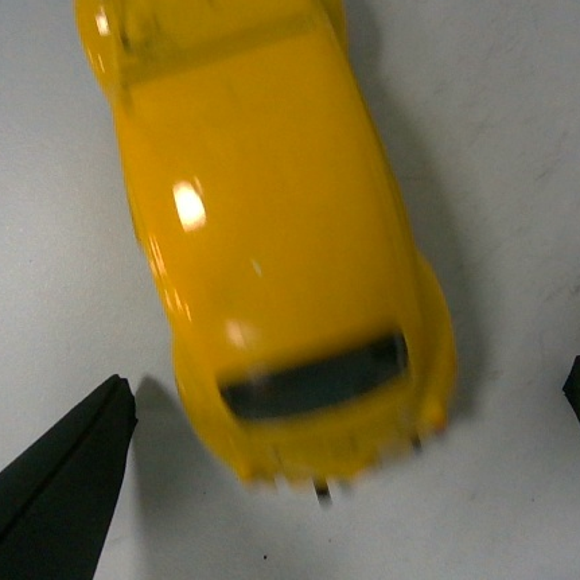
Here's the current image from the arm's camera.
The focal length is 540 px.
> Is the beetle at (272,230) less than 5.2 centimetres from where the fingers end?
yep
